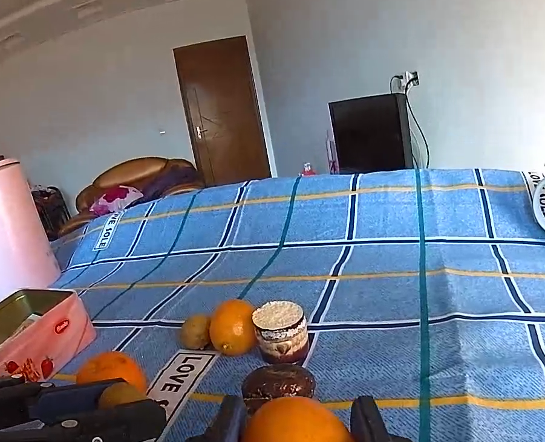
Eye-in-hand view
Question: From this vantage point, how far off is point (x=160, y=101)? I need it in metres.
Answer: Around 4.194 m.

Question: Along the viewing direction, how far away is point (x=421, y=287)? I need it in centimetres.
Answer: I'd estimate 27.8 cm.

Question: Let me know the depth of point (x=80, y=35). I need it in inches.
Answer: I'd estimate 146.3 in.

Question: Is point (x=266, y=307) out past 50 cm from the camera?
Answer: No.

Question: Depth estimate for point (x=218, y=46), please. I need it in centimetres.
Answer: Point (x=218, y=46) sits about 426.1 cm away.

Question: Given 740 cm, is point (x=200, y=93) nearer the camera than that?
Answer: Yes.

